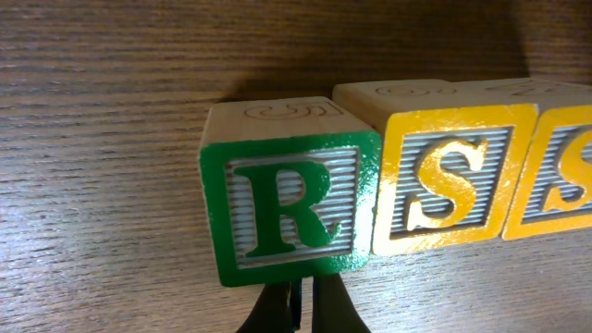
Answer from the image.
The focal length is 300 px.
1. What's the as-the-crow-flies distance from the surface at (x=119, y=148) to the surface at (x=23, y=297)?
I'd say 5.5 centimeters.
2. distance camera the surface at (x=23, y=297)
It's about 8.5 centimeters away.
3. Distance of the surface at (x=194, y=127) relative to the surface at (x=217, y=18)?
roughly 2.6 centimeters
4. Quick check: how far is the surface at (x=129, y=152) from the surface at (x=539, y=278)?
Around 16.3 centimeters.
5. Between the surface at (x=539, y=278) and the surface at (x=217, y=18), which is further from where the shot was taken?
The surface at (x=539, y=278) is the farther one.
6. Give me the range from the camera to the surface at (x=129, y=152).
Somewhere near 7.5 centimeters.
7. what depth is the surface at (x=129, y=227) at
It's 8.2 centimeters away.
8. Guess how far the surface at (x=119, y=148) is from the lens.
Close to 7.4 centimeters.
